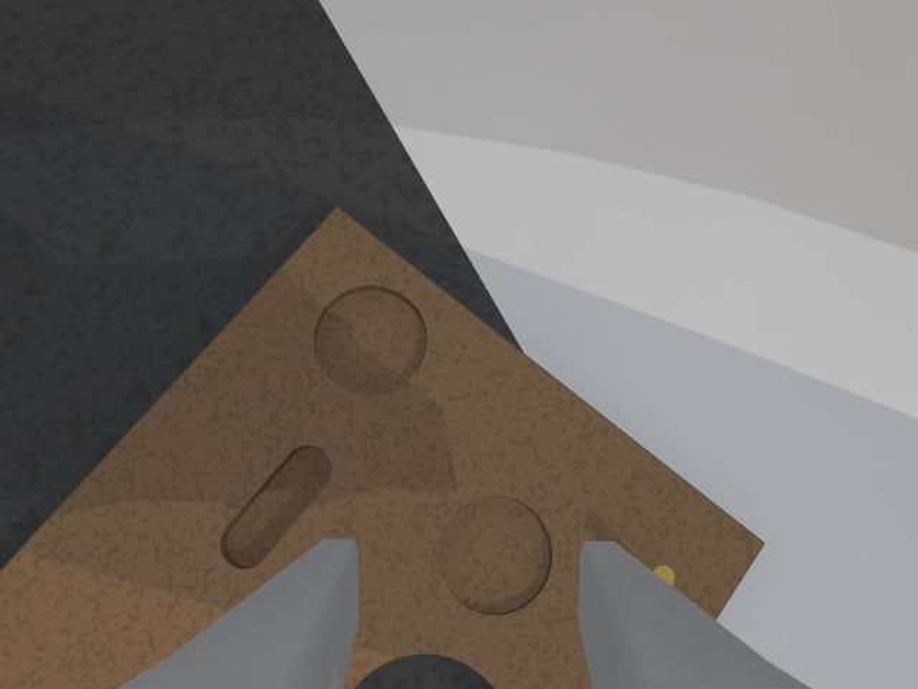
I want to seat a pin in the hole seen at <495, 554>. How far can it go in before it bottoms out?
0.3 cm
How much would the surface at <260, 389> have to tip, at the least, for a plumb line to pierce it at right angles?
0 deg
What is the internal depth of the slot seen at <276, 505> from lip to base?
0.7 cm
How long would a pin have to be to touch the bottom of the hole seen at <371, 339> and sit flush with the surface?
0.4 cm
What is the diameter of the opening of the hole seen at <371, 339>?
2.7 cm
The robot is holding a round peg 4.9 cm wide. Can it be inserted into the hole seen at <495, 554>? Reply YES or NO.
NO
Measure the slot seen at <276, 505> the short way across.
1.1 cm
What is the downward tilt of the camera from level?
76 deg
